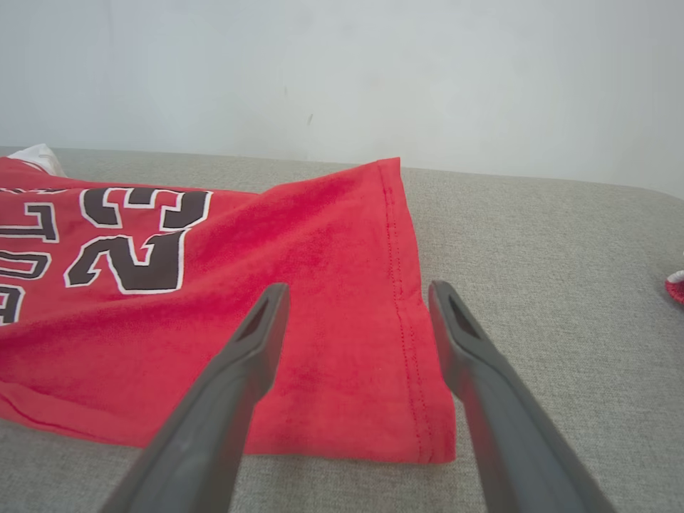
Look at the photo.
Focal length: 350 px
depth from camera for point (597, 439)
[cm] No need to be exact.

14

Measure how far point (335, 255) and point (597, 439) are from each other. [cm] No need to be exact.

16

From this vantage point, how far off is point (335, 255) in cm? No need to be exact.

21

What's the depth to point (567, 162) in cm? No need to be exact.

49

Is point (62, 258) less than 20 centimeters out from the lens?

no

